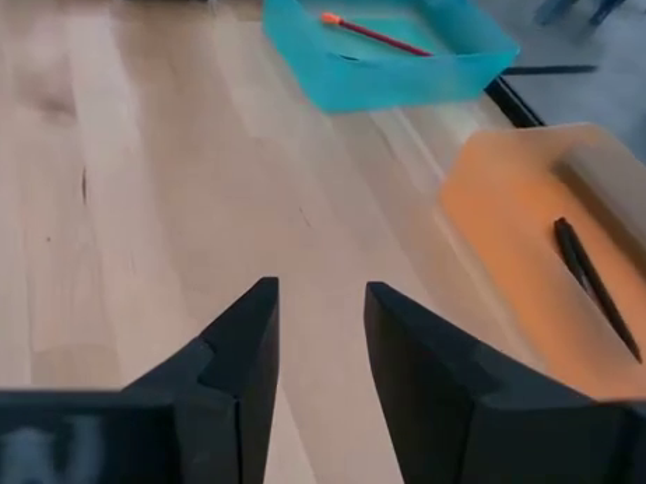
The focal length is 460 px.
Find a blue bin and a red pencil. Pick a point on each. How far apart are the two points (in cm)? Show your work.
Blue bin: at (355, 73), depth ≈ 43.4 cm
Red pencil: at (330, 18), depth ≈ 56.4 cm
Offset in the image plane ≈ 11.4 cm
Depth offset = 56.4 − 43.4 = 13.0 cm
Straight-line distance = √(offset in the image plane² + depth offset²) = √(11.4² + 13.0²) = 17.3 cm
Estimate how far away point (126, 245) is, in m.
0.32
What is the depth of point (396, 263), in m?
0.37
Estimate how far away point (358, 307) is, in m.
0.34
